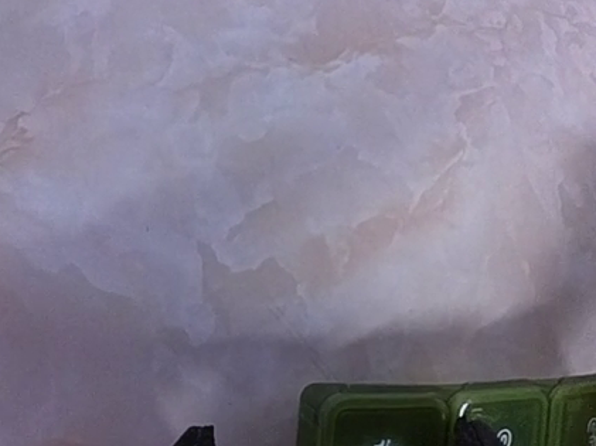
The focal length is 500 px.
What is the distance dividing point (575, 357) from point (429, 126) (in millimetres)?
85

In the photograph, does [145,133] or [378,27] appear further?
[378,27]

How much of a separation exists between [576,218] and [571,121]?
34 mm

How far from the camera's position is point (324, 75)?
5.08 inches

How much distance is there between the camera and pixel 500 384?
0.104 metres

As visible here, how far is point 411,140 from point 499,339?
0.061 meters

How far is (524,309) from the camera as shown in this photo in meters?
0.134

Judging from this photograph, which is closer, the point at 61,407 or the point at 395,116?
the point at 61,407

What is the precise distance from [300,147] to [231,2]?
0.045 m

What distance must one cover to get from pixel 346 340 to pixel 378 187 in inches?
1.56

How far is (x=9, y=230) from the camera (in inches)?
4.08

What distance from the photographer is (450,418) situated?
96 mm

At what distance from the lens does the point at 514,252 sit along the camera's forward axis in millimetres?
135

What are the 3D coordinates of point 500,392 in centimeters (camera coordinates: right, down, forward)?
(4.4, 3.8, 10.0)

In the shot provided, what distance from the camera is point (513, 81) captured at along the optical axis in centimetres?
14.6

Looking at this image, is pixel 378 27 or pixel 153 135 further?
pixel 378 27

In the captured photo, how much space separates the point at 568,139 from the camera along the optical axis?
0.486 feet

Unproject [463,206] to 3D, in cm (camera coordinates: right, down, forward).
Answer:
(4.6, -0.5, 13.3)

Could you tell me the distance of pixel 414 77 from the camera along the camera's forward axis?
5.35 inches

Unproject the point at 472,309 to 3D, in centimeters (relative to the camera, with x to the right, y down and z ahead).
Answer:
(4.7, 2.4, 12.9)
